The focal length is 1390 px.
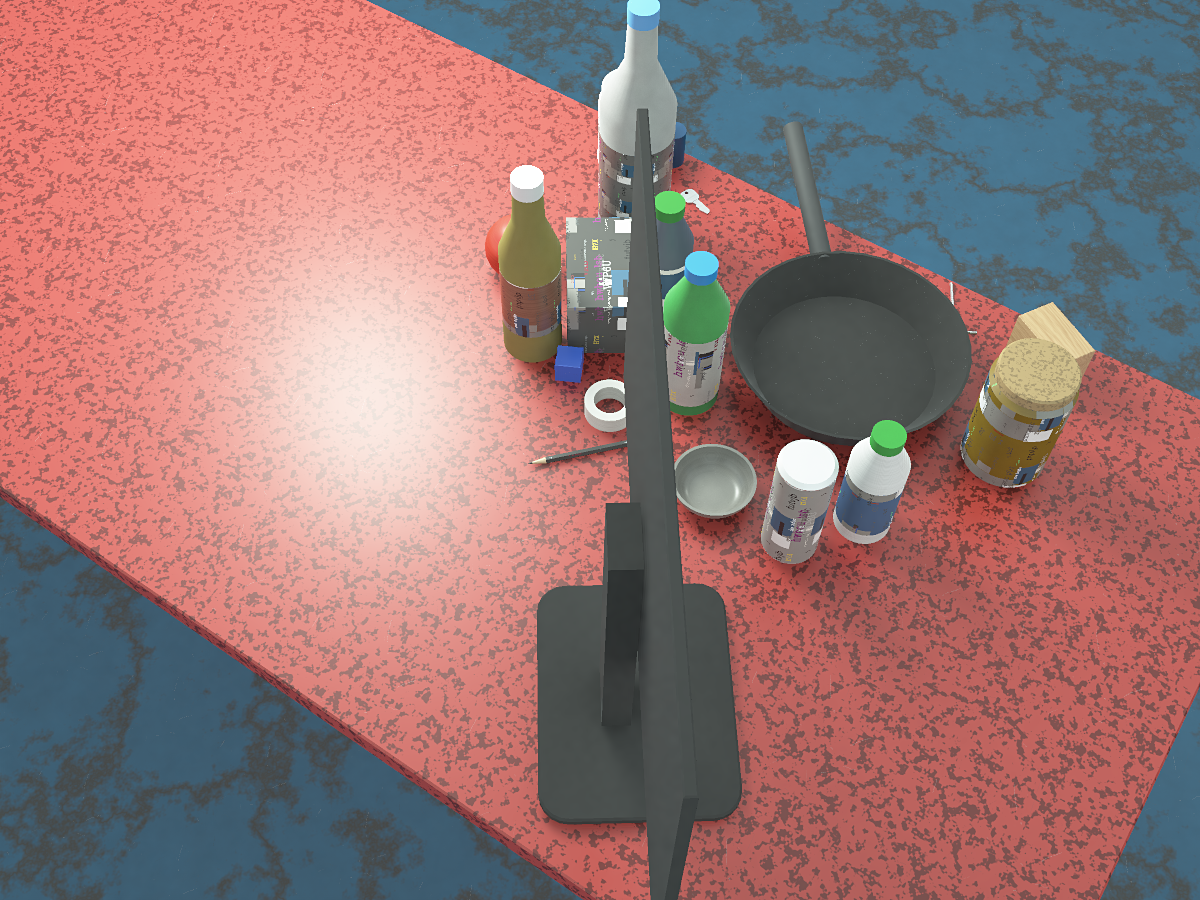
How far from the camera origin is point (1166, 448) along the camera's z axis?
1.37 meters

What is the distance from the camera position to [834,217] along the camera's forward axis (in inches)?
104.08

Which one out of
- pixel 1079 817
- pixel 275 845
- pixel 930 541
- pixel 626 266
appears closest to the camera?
pixel 1079 817

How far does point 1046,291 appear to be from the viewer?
2548 mm

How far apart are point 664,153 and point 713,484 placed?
0.34 meters

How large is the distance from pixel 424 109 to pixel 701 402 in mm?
532

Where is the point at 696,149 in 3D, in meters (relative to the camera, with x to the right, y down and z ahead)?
(0.190, -0.592, 2.741)

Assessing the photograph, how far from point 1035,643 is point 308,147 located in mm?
953

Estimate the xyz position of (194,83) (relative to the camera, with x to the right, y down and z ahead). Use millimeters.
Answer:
(-480, -434, 1646)

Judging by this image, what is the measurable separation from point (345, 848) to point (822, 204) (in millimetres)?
1476

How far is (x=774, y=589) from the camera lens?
4.185ft

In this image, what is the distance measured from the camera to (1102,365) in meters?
1.43

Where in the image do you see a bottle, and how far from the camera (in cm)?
(530, 272), 130.6 cm

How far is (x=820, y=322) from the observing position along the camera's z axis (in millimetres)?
1450

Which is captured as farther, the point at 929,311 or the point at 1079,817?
the point at 929,311

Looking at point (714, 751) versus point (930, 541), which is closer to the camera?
point (714, 751)

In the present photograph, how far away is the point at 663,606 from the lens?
2.665 ft

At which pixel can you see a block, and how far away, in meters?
(569, 364), 1.386 meters

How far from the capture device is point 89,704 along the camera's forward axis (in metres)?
2.06
